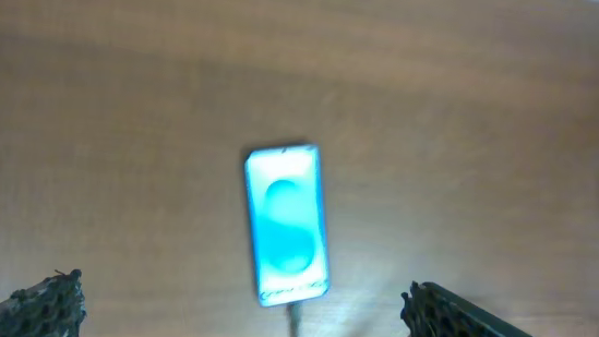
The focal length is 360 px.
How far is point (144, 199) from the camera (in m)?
0.34
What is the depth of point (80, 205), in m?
0.33
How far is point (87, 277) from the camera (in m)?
0.33
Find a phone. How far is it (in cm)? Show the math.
Pixel: (280, 168)
Edge pixels: (280, 147), (295, 300)
Apparent span = √((295 - 280)² + (300 - 147)²) = 154 px
Physical span ≈ 15.9 cm
Depth = focal length · physical span / apparent span = 360 · 15.9 / 154 = 37.2 cm
